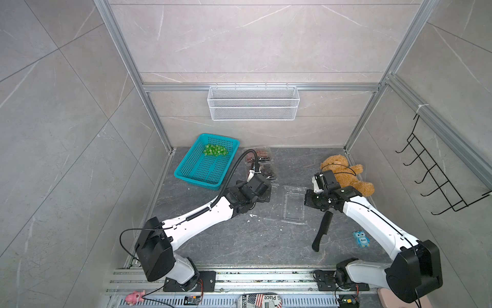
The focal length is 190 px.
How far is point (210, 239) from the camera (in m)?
0.863
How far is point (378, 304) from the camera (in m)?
0.705
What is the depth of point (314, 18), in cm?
73.3
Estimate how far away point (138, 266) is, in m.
0.815
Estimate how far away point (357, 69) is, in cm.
89.1
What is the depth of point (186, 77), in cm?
90.7
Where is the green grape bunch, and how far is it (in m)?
(214, 150), 1.155 m
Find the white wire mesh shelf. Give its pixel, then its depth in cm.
(222, 106), 95.5 cm
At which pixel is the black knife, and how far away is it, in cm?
(315, 246), 83.8 cm
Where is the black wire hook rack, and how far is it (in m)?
(444, 182), 0.632 m
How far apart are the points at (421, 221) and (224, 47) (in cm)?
107.9
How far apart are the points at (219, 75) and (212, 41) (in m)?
0.143
